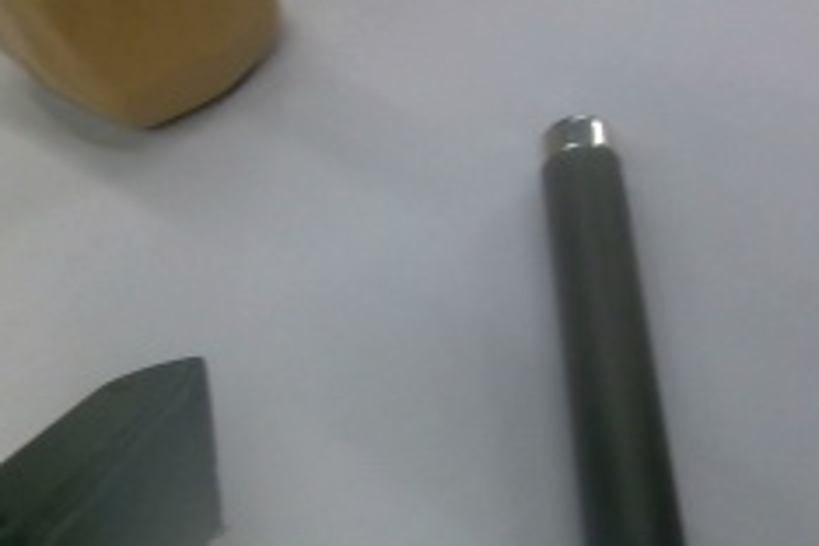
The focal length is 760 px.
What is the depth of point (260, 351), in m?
0.175
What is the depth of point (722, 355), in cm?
16.6
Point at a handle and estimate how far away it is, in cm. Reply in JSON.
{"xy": [628, 495], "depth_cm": 15.0}
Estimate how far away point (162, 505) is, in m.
0.079
